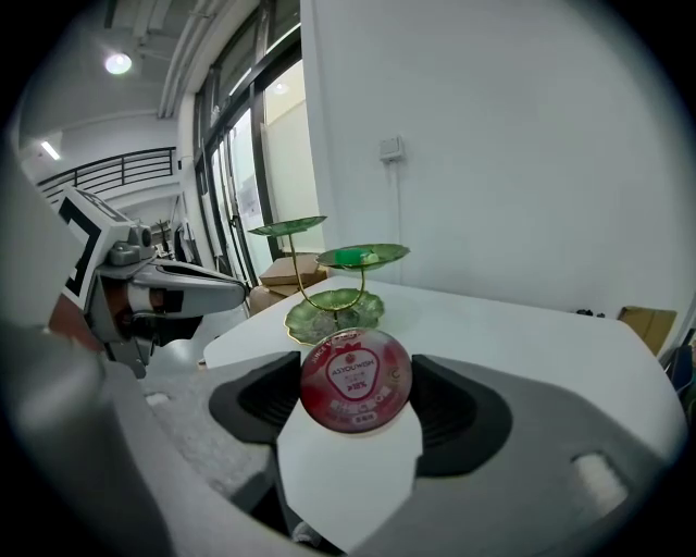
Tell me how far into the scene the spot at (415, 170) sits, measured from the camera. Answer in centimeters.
50.1 centimeters

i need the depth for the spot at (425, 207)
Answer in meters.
0.533 meters

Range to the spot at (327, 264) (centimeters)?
30.9 centimeters

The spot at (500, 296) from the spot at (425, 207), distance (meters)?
0.435 meters

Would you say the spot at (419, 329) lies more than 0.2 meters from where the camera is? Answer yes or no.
Yes

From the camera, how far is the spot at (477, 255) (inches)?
19.3 inches

